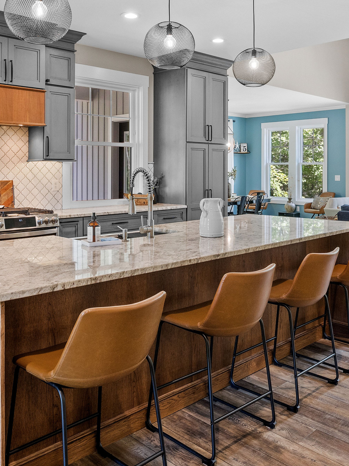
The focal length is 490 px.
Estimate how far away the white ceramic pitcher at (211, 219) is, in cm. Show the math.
Edges: (211, 198), (211, 237)
Actual size ≈ 23.3 cm
Apparent size = 237 - 198 = 39 px
Depth = focal length × actual size / apparent size = 490 × 23.3 / 39 = 292.7 cm
